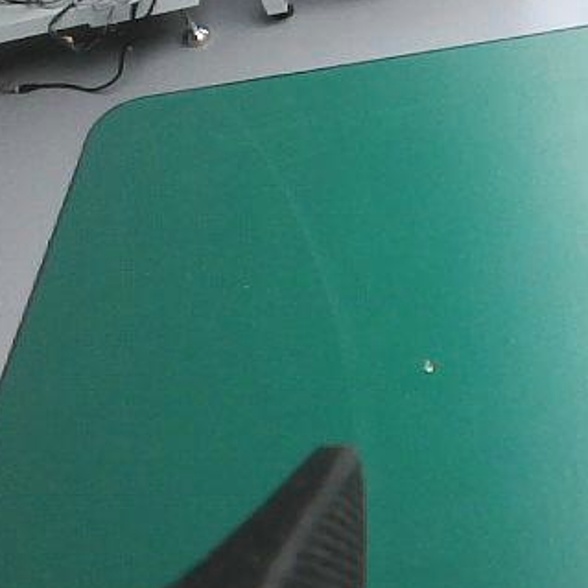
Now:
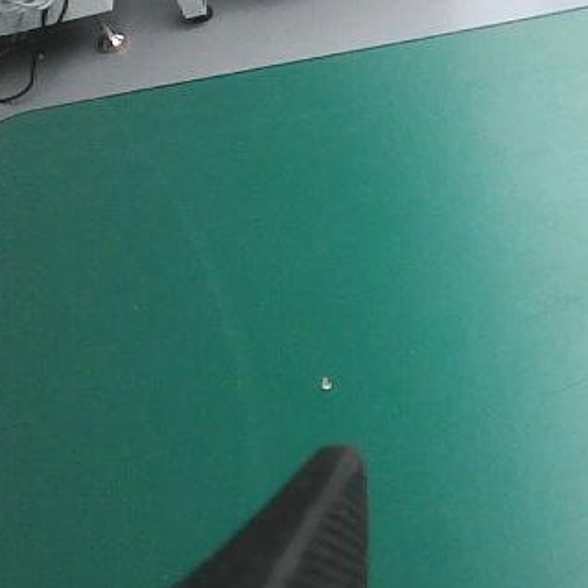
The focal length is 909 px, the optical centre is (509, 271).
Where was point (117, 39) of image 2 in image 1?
[201, 34]
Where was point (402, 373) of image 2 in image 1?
[500, 360]
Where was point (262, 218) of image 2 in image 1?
[364, 206]
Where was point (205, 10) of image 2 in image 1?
[286, 7]
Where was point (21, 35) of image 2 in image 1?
[111, 27]
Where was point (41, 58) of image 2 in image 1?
[129, 50]
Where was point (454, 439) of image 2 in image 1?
[551, 427]
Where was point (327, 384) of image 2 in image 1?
[429, 367]
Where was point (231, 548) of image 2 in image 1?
on the gripper
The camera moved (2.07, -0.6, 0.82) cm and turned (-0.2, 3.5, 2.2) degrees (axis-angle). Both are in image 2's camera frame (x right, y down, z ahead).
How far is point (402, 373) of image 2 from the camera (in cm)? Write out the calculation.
Same point in image 1: (500, 360)
Lens distortion: small
Without the rotation = (500, 360) rotated by (0.2, -3.5, -2.2) degrees = (448, 358)
Parallax in x = 448 - 402 = 46 px
Pixels from centre = 448 - 509 = -61 px
Depth = (focal length * move right - pixels from centre * move ahead) / parallax = (909 * 2.07 - (-61) * 0.82) / 46 = (1881.63 - (-50.02)) / 46 = 1931.65 / 46 = 42.0 cm
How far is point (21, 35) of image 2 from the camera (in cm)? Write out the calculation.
Same point in image 1: (111, 27)
Lens distortion: too large to triangulate
Depth by eye ≈ 214.2 cm
